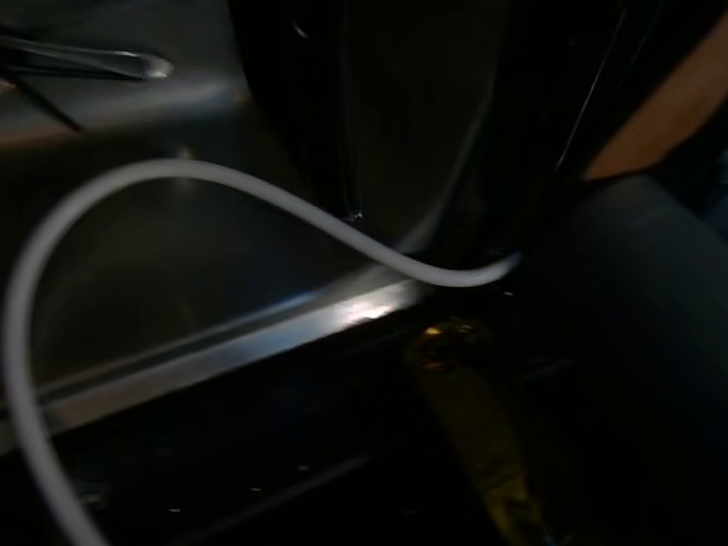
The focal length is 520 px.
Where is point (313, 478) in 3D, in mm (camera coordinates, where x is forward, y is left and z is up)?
(380, 36, -150)

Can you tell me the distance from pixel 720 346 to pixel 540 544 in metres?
0.175

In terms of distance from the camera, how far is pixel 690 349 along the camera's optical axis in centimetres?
26.7

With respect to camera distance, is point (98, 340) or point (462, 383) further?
point (462, 383)

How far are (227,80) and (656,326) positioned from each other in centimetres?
33.0

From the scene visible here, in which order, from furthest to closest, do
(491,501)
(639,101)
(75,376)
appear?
(491,501) → (75,376) → (639,101)

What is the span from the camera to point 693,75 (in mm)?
235

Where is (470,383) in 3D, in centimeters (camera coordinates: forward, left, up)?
(38.9, -8.1, -8.3)

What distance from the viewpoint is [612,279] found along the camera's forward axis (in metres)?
0.293

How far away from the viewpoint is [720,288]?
0.277 meters

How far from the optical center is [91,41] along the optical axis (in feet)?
1.129

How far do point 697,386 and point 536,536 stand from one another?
0.154 metres

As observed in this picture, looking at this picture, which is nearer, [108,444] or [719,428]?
[719,428]

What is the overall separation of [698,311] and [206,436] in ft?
0.999

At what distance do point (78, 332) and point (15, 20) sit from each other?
18.9 cm

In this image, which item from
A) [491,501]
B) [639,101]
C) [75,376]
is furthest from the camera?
[491,501]

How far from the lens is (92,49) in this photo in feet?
1.136

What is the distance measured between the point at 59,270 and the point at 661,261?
0.349m

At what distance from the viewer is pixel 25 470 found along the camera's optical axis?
0.289 m

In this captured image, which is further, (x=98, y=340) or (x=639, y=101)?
(x=98, y=340)

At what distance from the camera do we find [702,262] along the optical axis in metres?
0.286

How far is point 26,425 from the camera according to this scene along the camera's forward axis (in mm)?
267

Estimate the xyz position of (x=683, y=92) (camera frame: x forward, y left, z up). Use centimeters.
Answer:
(24.6, -15.3, 8.6)
